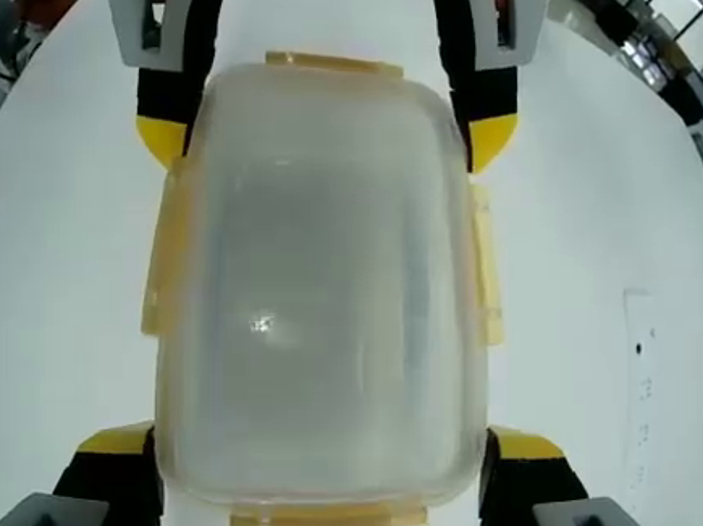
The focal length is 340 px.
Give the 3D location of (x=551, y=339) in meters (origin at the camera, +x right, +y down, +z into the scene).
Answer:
(0.136, 0.049, 0.198)

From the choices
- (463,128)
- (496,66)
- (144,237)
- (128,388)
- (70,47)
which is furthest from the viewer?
(70,47)

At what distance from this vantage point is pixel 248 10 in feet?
0.775

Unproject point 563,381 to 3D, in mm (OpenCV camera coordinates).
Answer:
(147, 77, 191)

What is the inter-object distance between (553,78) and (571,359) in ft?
1.013

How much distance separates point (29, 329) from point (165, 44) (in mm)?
177

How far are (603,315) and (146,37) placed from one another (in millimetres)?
316

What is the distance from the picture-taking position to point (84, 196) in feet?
0.528

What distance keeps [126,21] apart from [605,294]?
0.326 meters

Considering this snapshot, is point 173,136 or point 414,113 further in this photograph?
point 414,113

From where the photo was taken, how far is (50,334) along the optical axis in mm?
134

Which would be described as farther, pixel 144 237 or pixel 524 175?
pixel 524 175

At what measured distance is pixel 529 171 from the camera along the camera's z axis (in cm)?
23.7

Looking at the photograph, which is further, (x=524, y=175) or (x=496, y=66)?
(x=524, y=175)

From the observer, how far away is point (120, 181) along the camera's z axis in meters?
0.168

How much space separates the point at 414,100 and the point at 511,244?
4.75 inches

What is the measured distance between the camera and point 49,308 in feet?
0.451

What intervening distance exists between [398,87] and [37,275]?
223 mm

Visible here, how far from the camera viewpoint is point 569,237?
0.228 metres

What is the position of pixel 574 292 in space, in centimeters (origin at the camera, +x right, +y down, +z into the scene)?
(16.5, 1.9, 21.4)

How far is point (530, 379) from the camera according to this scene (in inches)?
7.33

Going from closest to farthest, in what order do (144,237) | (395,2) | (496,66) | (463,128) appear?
(496,66) < (463,128) < (144,237) < (395,2)

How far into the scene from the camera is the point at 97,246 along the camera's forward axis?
0.508ft
